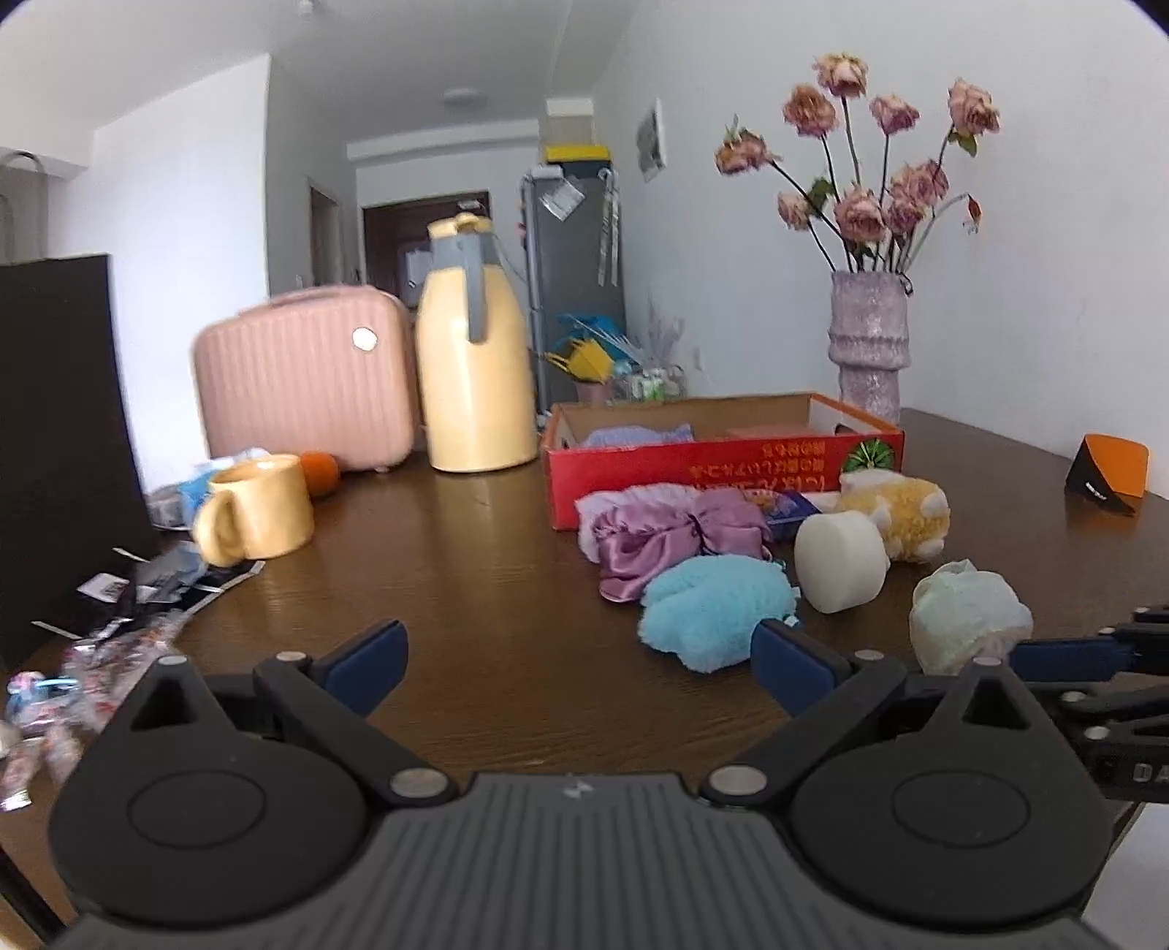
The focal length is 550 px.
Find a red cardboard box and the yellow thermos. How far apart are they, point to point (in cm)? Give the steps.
Red cardboard box: pixel (724, 468), depth ≈ 44.7 cm
Yellow thermos: pixel (476, 388), depth ≈ 62.6 cm
Gap across the image ≈ 26.3 cm
Depth gap = 62.6 - 44.7 = 17.9 cm
Distance = √(gap across the image² + depth gap²) = √(26.3² + 17.9²) = 31.8 cm
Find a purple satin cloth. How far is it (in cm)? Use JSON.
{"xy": [673, 530], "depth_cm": 34.5}
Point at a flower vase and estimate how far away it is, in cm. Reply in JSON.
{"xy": [870, 351], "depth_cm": 72.0}
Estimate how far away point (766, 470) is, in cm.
44.7
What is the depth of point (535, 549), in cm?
43.5
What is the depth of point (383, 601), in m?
0.366
